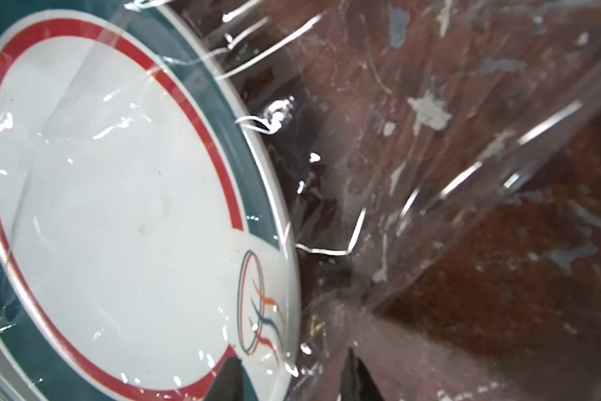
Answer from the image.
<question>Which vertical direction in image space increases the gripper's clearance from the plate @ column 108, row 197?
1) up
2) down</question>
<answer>2</answer>
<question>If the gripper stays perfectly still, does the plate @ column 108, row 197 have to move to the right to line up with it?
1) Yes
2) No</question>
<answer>1</answer>
